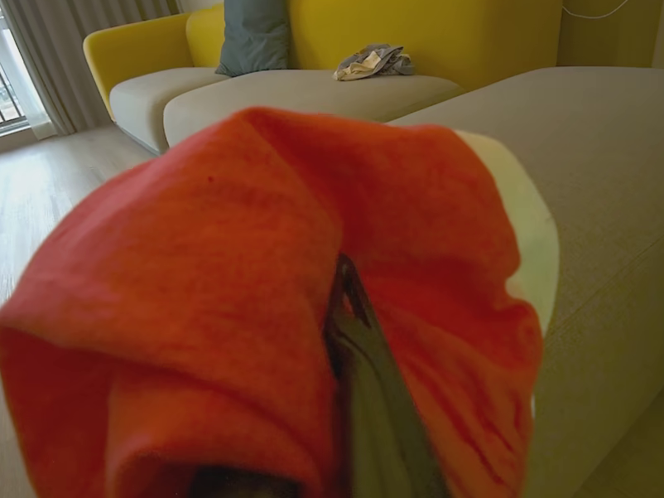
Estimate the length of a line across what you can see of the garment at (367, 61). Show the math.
Physical size ≈ 19.0 cm
Opposite edges: (341, 64), (410, 57)
Size in pixels = √((410 − 341)² + (64 − 57)²) = 69 px
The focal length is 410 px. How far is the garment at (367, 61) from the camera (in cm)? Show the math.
Depth = focal length × physical size / size in pixels = 410 × 19.0 / 69 = 112.9 cm
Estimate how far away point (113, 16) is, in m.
3.096
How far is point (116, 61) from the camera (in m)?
2.489
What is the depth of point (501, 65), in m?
1.037
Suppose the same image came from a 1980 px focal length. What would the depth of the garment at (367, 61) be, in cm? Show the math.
Depth = focal length × physical size / size in pixels = 1980 × 19.0 / 69 = 545.2 cm
